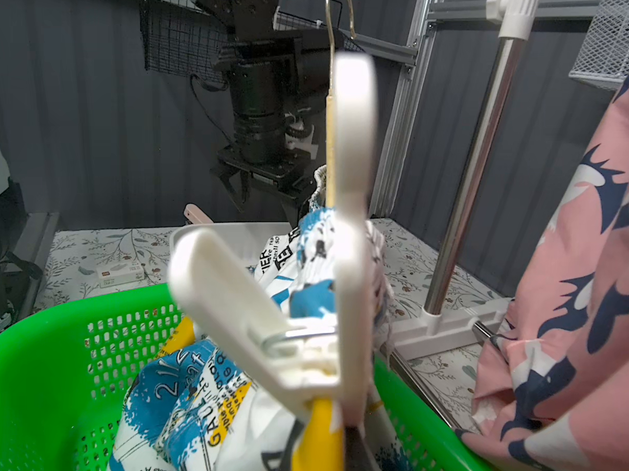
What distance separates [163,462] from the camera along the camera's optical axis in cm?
25.9

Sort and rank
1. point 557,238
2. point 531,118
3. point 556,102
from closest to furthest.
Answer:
point 557,238
point 556,102
point 531,118

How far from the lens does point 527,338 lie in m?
0.301

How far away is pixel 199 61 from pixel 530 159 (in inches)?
24.67

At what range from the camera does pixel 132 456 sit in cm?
26.1

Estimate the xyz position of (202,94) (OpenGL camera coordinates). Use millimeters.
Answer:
(-212, 251, -680)

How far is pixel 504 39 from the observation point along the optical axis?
33.8cm

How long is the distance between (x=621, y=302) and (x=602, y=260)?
5.7cm

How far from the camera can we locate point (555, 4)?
0.555 metres

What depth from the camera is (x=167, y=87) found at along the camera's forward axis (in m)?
0.650

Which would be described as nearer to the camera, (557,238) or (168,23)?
(557,238)

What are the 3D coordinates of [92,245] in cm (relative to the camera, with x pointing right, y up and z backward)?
(-34.9, -1.5, -57.0)

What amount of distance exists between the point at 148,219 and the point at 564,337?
71.0 centimetres

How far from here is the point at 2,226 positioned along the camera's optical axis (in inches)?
13.62

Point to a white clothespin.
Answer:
(353,281)

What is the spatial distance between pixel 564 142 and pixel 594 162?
26.5cm

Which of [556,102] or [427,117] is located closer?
[556,102]

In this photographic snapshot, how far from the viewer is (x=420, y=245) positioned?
77.9 cm
